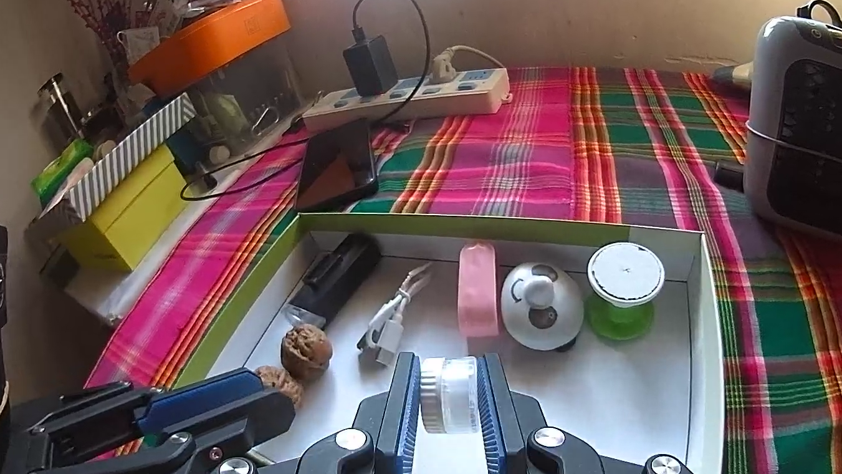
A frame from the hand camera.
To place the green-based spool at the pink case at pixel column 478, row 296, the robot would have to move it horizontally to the left in the image.
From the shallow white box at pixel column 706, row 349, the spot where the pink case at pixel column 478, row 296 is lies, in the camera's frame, 8.9 cm to the left, 2.0 cm up and 4.9 cm forward.
